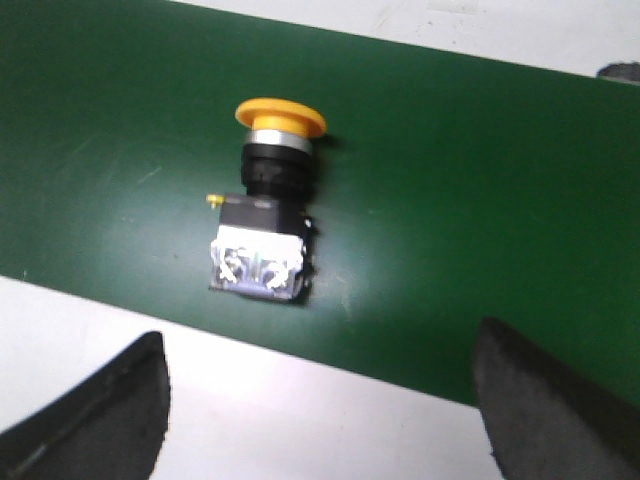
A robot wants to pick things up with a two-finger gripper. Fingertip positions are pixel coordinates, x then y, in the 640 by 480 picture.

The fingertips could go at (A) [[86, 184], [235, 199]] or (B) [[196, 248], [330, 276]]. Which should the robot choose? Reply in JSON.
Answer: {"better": "B", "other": "finger_hits_object"}

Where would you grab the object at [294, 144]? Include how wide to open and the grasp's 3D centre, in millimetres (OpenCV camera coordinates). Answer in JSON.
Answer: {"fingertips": [[205, 199], [334, 215]], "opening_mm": 58, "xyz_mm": [-21, -9, 215]}

